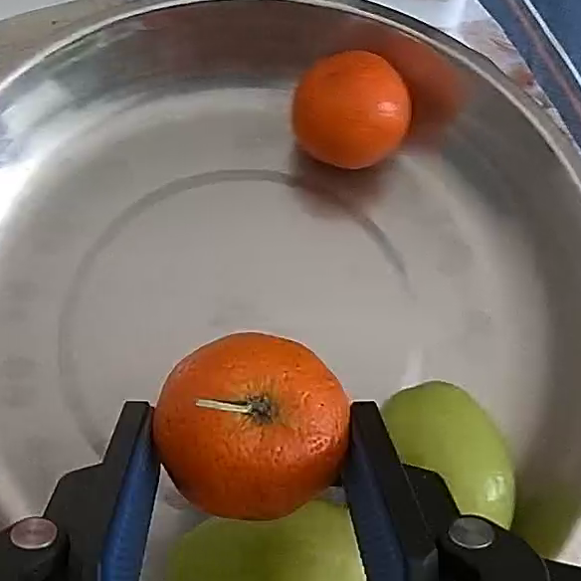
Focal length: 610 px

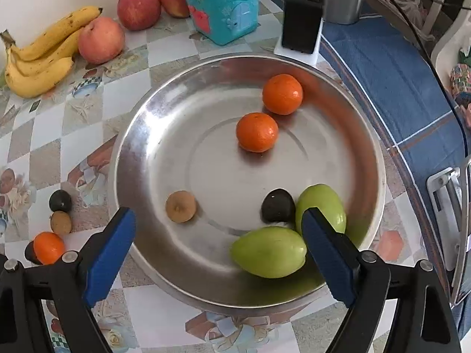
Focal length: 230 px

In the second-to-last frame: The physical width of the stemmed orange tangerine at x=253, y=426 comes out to 3.5 centimeters.
